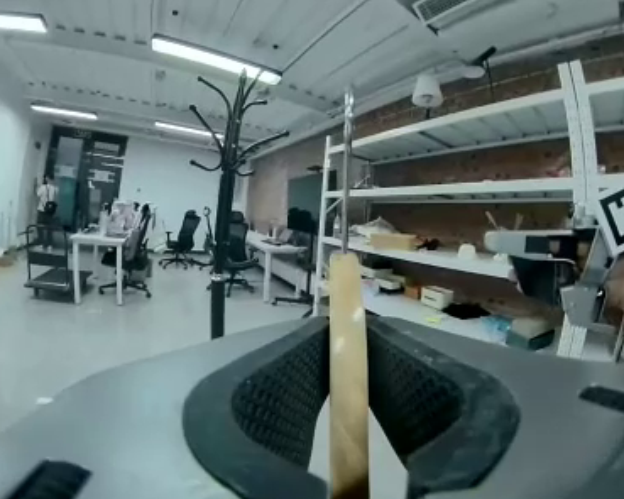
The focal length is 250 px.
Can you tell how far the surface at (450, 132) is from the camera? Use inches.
57 in
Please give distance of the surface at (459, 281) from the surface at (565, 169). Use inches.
45 in
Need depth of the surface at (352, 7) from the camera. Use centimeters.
131 cm
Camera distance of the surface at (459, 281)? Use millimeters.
1892 mm
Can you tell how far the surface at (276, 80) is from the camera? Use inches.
82 in
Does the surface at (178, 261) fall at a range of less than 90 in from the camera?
No
